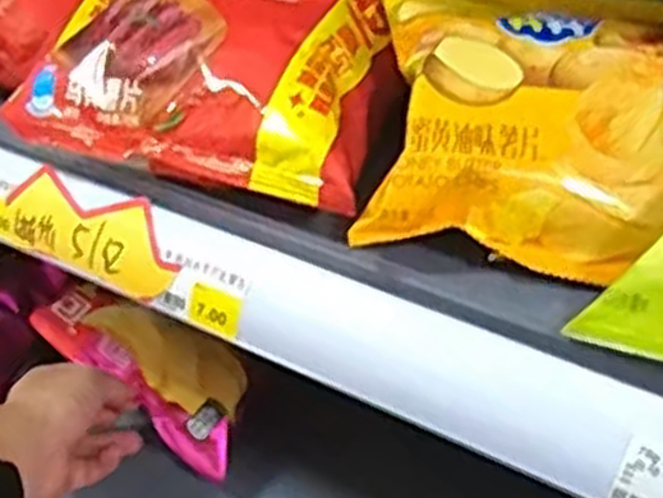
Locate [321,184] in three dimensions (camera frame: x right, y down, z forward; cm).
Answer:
(-0.5, -2.4, 37.8)

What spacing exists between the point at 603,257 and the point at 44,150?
0.783 ft

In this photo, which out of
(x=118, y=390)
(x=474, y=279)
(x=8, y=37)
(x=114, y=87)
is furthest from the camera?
(x=118, y=390)

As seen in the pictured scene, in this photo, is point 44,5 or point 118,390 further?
point 118,390

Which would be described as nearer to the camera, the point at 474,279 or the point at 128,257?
the point at 474,279

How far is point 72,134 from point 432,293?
172mm

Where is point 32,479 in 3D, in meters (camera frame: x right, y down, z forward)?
(-0.154, 0.118, 0.473)

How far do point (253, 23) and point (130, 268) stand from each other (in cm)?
11.6

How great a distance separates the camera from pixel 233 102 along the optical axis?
1.287 ft

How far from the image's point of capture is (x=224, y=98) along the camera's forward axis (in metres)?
0.39

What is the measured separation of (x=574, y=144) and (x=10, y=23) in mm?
270

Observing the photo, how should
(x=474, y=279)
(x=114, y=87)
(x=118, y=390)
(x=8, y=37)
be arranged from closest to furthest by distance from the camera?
(x=474, y=279)
(x=114, y=87)
(x=8, y=37)
(x=118, y=390)

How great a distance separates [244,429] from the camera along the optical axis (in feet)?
1.96

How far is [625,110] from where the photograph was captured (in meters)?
0.38

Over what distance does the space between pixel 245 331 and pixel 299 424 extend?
21.0cm

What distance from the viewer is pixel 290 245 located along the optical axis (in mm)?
404

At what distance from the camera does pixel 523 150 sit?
377 mm

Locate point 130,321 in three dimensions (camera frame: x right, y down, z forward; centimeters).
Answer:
(-12.6, 4.5, 59.5)

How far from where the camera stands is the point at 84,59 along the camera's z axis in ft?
1.39

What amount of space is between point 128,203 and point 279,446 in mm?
233

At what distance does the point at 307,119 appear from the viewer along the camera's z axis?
0.39 metres

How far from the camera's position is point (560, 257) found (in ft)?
1.26

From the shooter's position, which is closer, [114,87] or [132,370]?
[114,87]
